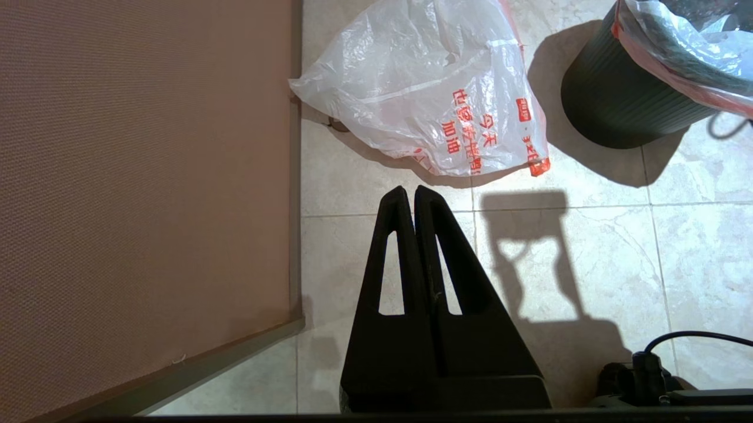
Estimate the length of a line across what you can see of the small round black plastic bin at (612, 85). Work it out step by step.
Physical size ≈ 18.4 cm
Opposite edges: (579, 52), (662, 136)
Apparent size = √((662 − 579)² + (136 − 52)²) = 118 px
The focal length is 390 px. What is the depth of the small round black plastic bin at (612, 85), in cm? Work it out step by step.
Distance from the camera = focal length × physical size / apparent size = 390 × 18.4 / 118 = 60.8 cm
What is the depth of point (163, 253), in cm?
32.1
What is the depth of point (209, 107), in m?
0.40
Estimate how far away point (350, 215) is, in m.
0.68
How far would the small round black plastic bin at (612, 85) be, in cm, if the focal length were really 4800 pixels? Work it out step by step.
Distance from the camera = focal length × physical size / apparent size = 4800 × 18.4 / 118 = 748.5 cm
